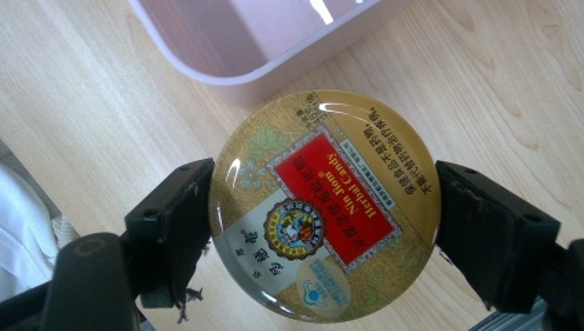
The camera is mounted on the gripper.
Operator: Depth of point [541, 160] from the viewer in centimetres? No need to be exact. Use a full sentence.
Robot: The estimated depth of point [541, 160] from the camera is 26cm.
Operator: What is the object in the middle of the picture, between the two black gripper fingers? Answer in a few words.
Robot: A round herbal candy tin
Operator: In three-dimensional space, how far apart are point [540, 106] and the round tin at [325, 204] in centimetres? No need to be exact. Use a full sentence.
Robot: The 3D distance between point [540, 106] and the round tin at [325, 204] comes to 28cm.
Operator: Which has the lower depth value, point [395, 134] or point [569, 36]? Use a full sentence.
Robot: When point [395, 134] and point [569, 36] are compared by distance to the camera, the closer is point [395, 134].
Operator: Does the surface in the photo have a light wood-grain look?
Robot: Yes, the surface has a light wood-grain look.
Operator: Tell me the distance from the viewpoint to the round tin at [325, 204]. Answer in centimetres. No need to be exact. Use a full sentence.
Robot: Seen from the camera, the round tin at [325, 204] lies at a depth of 8cm.
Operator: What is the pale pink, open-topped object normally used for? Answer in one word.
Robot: Storage
